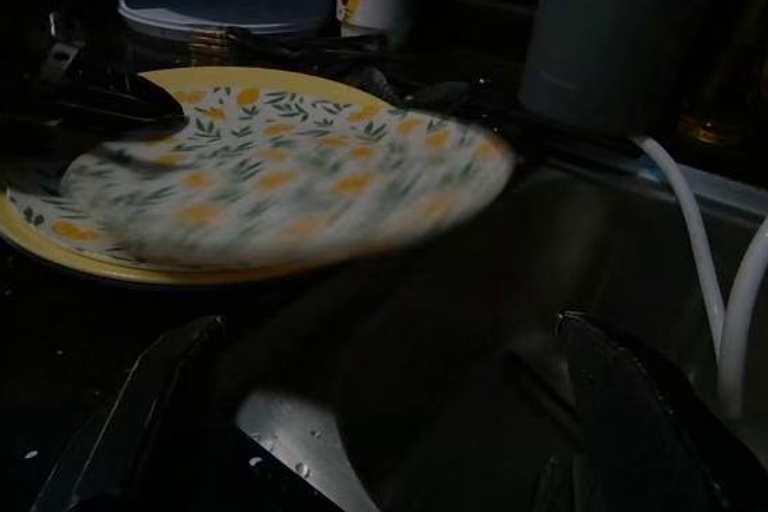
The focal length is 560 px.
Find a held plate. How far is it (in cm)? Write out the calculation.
Location: (280, 181)
Opposite edges: (69, 168), (514, 168)
Span in pixels = 514 - 69 = 445 px
Actual span: about 20.1 cm
Distance = focal length * actual span / span in pixels = 560 * 20.1 / 445 = 25.3 cm
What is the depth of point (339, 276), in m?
0.241
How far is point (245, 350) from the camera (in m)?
0.193
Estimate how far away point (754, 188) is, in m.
0.399
